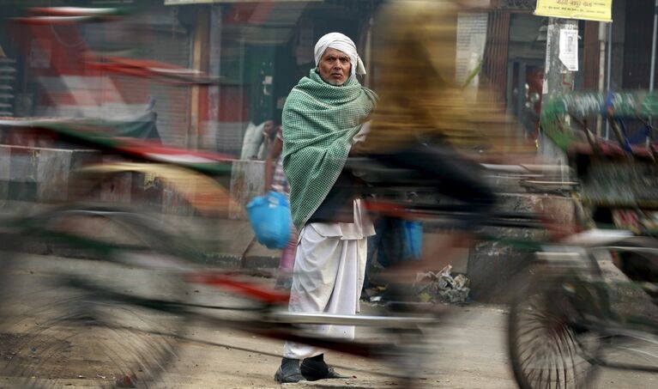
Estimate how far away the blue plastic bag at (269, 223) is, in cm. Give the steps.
Edges: (270, 190), (270, 248)
Physical size ≈ 29.3 cm
Size in pixels = 248 - 190 = 58 px
Focal length ≈ 2100 px
Depth = focal length × physical size / size in pixels = 2100 × 29.3 / 58 = 1060.9 cm
